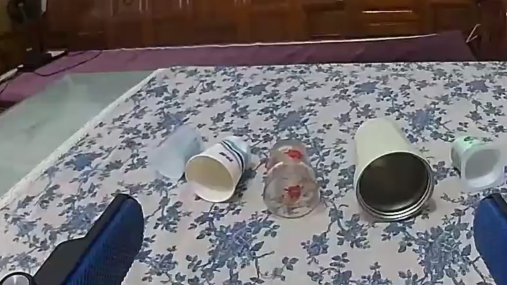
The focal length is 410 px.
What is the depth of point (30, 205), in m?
0.507
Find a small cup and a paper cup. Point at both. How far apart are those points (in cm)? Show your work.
Small cup: pixel (482, 164), depth: about 47.7 cm
Paper cup: pixel (213, 172), depth: about 50.8 cm
Gap across the image: about 34.2 cm
Depth gap = 50.8 - 47.7 = 3.1 cm
Straight-line distance = sqrt(gap across the image^2 + depth gap^2) = sqrt(34.2^2 + 3.1^2) = 34.3 cm
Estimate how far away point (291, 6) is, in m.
1.612
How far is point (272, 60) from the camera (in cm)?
141.6
